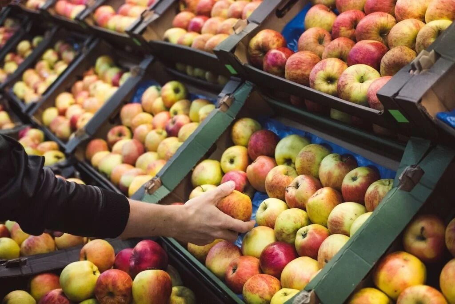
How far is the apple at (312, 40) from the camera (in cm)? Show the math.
Opposite edges: (299, 36), (327, 44)
Physical span ≈ 16.1 cm
Span in the image = √((327 − 299)² + (44 − 36)²) = 29 px
Focal length ≈ 510 px
Depth = focal length × physical span ÷ span in the image = 510 × 16.1 ÷ 29 = 283.1 cm
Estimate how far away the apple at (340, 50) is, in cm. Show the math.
Opposite edges: (321, 58), (355, 43)
Physical span ≈ 19.1 cm
Span in the image = √((355 − 321)² + (58 − 43)²) = 37 px
Depth = focal length × physical span ÷ span in the image = 510 × 19.1 ÷ 37 = 263.3 cm
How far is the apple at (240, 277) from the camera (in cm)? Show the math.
Opposite edges: (255, 257), (228, 287)
Physical span ≈ 18.2 cm
Span in the image = √((255 − 228)² + (287 − 257)²) = 40 px
Depth = focal length × physical span ÷ span in the image = 510 × 18.2 ÷ 40 = 232.1 cm
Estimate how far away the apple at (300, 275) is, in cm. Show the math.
Opposite edges: (310, 257), (283, 287)
Physical span ≈ 16.5 cm
Span in the image = √((310 − 283)² + (287 − 257)²) = 40 px
Depth = focal length × physical span ÷ span in the image = 510 × 16.5 ÷ 40 = 210.4 cm
